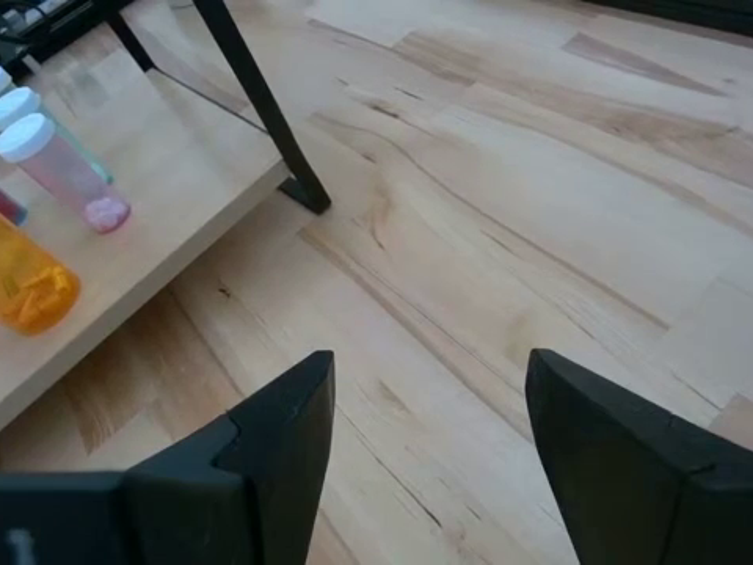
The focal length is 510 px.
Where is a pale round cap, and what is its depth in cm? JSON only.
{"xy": [25, 138], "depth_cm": 23.6}
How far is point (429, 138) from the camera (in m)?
0.306
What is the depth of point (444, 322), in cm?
23.3
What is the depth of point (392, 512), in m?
0.193
